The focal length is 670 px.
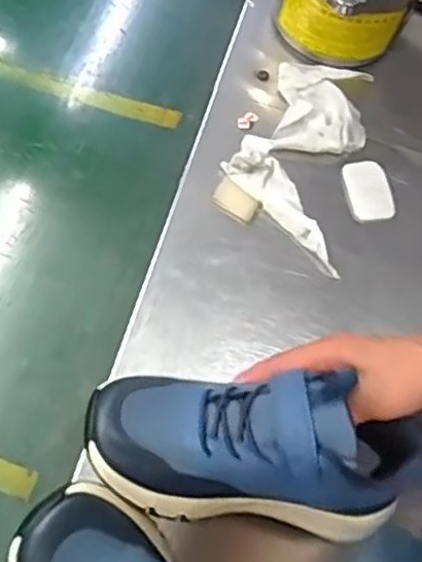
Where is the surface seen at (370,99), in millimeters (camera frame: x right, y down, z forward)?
(158, -181, 646)

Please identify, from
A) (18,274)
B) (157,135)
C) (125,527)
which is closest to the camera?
(125,527)

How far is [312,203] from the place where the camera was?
603mm

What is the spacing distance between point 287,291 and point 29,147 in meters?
0.28

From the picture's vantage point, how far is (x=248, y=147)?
0.60 meters

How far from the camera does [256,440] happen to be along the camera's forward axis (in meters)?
0.40

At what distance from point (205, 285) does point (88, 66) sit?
26.6 cm

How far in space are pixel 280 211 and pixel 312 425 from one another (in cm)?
24.4

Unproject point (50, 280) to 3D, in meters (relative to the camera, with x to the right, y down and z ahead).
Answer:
(-0.139, -0.003, 0.580)

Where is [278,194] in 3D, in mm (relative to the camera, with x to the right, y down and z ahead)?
(60, -80, 598)

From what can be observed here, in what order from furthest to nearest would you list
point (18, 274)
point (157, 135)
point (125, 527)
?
point (157, 135) > point (18, 274) > point (125, 527)

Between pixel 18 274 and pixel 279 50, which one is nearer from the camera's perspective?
pixel 18 274

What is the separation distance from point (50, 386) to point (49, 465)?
0.191ft

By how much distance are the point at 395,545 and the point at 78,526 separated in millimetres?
275

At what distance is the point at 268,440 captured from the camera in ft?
1.30

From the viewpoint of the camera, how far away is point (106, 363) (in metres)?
0.56

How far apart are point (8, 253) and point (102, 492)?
25.9 cm

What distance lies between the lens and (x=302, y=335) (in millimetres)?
564

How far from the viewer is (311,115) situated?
0.62 meters

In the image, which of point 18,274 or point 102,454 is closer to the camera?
point 102,454

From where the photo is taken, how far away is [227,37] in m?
0.66

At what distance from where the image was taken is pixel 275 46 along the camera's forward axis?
659 mm
